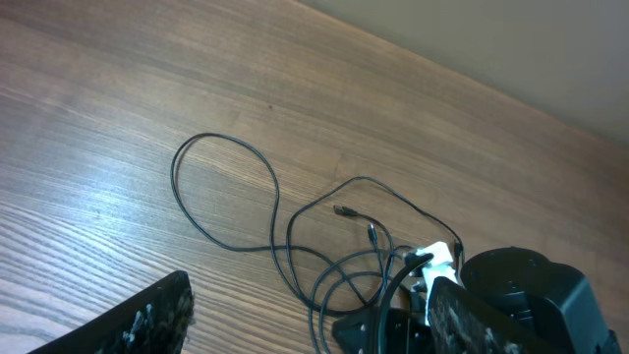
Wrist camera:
Q: Which is farther away in this picture, the point at column 314, row 39 or the point at column 486, row 307? Tell me briefly.
A: The point at column 314, row 39, I'd say.
Q: Need depth of the point at column 600, row 60 from the camera. Tell me briefly.
A: Roughly 563mm from the viewpoint.
Q: The point at column 259, row 238 or the point at column 264, row 113: which one is nearer the camera? Answer in a sentence.
A: The point at column 259, row 238 is closest.
Q: camera to the point at column 314, row 133 distance pls
Tell me briefly.
A: 492mm or so.
Q: Depth to the point at column 314, row 214, please. Answer in a sentence.
A: It's 438mm away.
Q: What distance is there between the point at column 486, row 307 and the point at column 264, row 113? Answer in a sentence.
A: It comes to 443mm.
